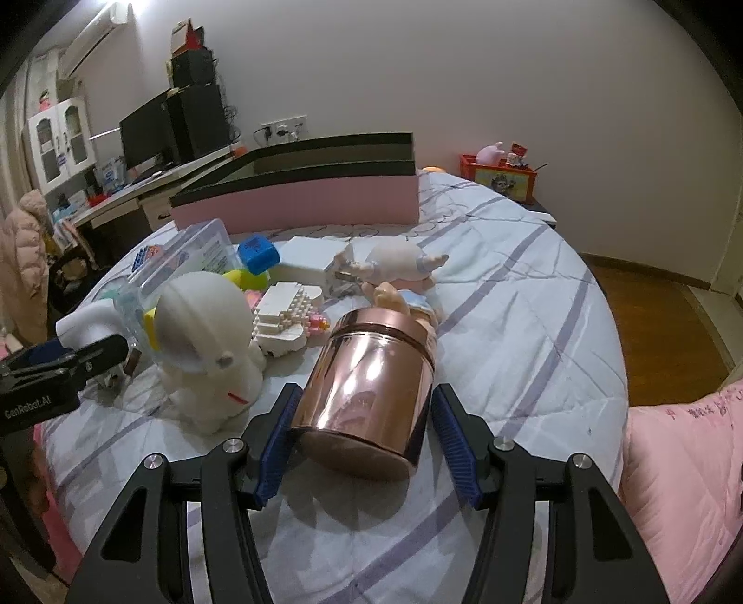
- What's the range from the camera to the copper cylinder located at <360, 420> in millimeters?
- 79 mm
- Width of the copper cylinder located at <360, 420> greater than 88 mm?
- no
